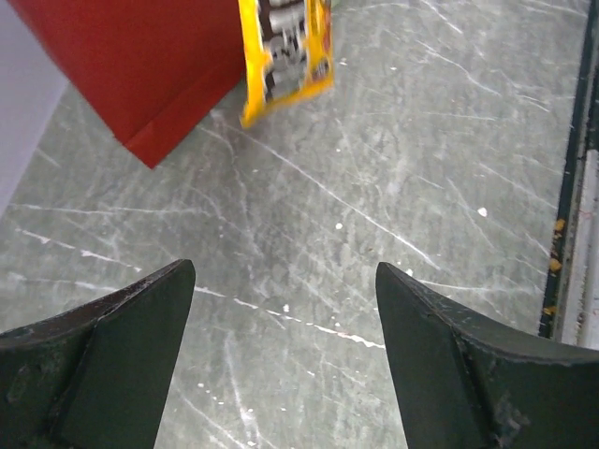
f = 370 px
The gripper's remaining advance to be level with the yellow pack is 10.3 cm.
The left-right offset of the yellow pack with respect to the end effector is 0.8 cm left.
